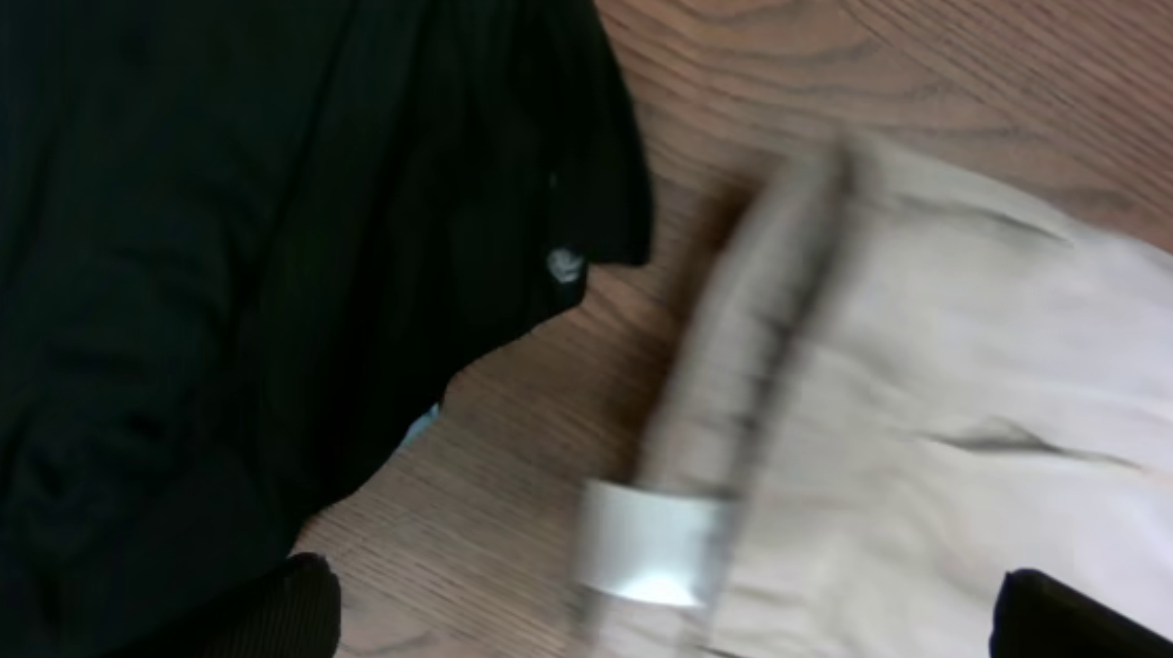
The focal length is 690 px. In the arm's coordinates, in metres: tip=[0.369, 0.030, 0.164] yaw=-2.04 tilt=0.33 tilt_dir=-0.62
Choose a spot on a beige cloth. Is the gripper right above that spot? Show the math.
Beige cloth: pixel (985, 398)
Where the gripper would land: (643, 380)
Gap right in the image ≈ 0.135 m
Gap up in the image ≈ -0.008 m
Image right, in the arm's axes = (cos(yaw), sin(yaw)) = (cos(-2.04), sin(-2.04)) = (-0.452, -0.892)
Image up, in the arm's axes = (-sin(yaw), cos(yaw)) = (0.892, -0.452)
Move = gap right × image right + gap up × image up = 0.135 × (-0.452, -0.892) + (-0.008) × (0.892, -0.452) = (-0.068, -0.117) m
New position = tip + move = (0.369, 0.030) + (-0.068, -0.117) = (0.301, -0.087) m
Distance to move = √((-0.068)² + (-0.117)²) = 0.135 m
Lined up (within 0.02 m)? 0.135 ≥ 0.02, so no
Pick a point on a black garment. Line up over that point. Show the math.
Black garment: pixel (320, 178)
Where the gripper would land: (643, 380)
Gap right in the image ≈ -0.107 m
Gap up in the image ≈ 0.072 m
Image right, in the arm's axes = (cos(yaw), sin(yaw)) = (cos(-2.04), sin(-2.04)) = (-0.452, -0.892)
Image up, in the arm's axes = (-sin(yaw), cos(yaw)) = (0.892, -0.452)
Move = gap right × image right + gap up × image up = -0.107 × (-0.452, -0.892) + 0.072 × (0.892, -0.452) = (0.113, 0.063) m
New position = tip + move = (0.369, 0.030) + (0.113, 0.063) = (0.482, 0.093) m
Distance to move = √(0.113² + 0.063²) = 0.129 m
Lined up to begin with (within 0.02 m)? 0.129 ≥ 0.02, so no
